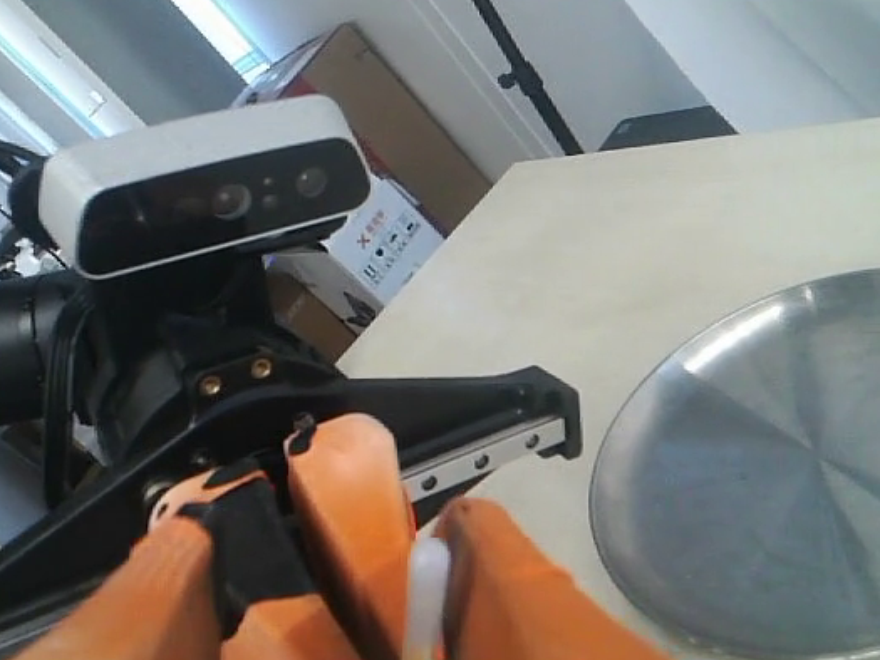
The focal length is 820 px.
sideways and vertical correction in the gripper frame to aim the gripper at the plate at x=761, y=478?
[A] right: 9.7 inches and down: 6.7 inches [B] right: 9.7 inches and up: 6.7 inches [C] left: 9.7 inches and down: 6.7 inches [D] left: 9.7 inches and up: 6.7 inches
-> [A]
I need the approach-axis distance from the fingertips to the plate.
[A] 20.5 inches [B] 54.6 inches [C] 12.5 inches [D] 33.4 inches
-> [C]
